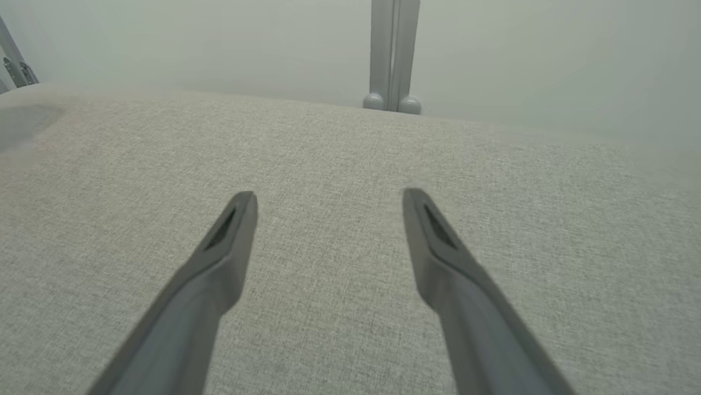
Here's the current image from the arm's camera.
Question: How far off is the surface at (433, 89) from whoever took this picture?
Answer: 0.656 meters.

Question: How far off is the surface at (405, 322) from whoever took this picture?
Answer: 0.206 meters.

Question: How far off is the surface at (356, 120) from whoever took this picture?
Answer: 0.379 meters.

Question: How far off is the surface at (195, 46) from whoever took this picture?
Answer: 0.727 meters.

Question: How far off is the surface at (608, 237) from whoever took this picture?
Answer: 0.256 meters.

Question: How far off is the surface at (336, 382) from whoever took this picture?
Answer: 0.184 meters.

